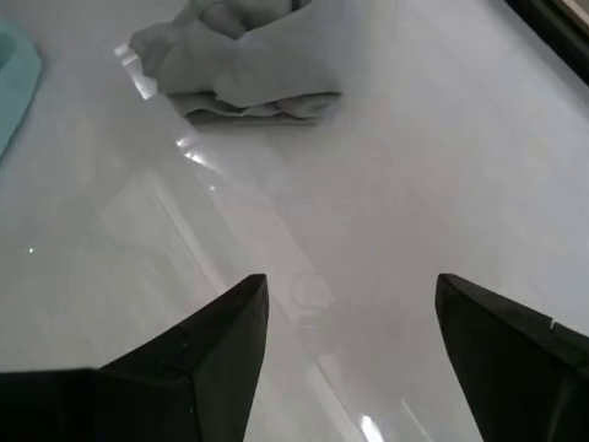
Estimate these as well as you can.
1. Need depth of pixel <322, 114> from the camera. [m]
Maybe 0.323 meters.
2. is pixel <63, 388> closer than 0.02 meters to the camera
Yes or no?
No
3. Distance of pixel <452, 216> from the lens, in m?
Its depth is about 0.290 meters.
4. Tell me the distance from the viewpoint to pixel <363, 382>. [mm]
Roughly 274 millimeters from the viewpoint.
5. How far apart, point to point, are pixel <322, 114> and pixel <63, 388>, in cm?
Roughly 30.7 centimeters.
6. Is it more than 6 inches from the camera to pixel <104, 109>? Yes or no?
Yes
